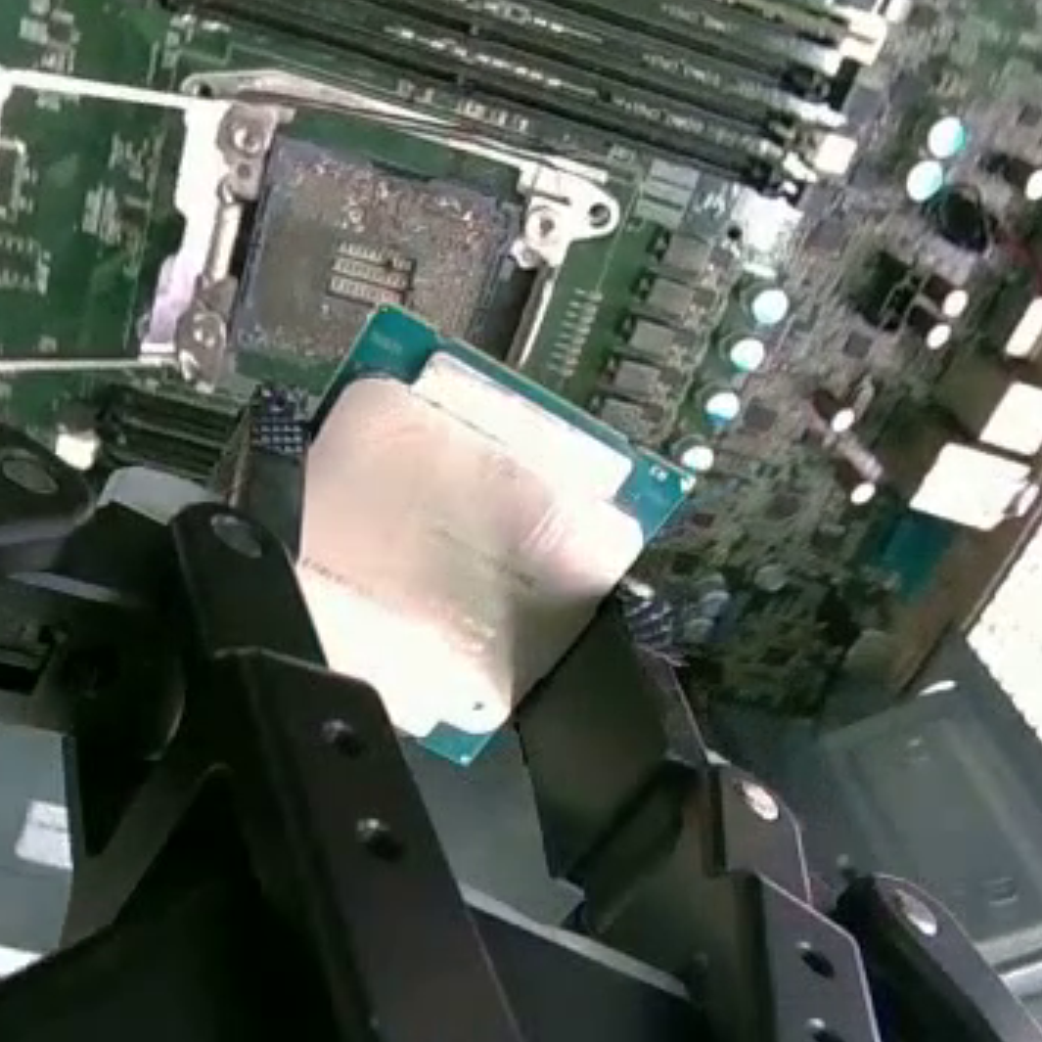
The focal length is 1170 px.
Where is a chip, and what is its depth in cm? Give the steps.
Pixel: (350, 239)
Endpoints: (253, 242), (491, 293)
Size in pixels = sqrt((491 - 253)^2 + (293 - 242)^2) = 243 px
Physical size: about 5.7 cm
Depth = focal length * physical size / size in pixels = 1170 * 5.7 / 243 = 27.4 cm
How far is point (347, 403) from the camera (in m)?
0.136
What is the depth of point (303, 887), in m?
0.072
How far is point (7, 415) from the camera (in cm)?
30.0
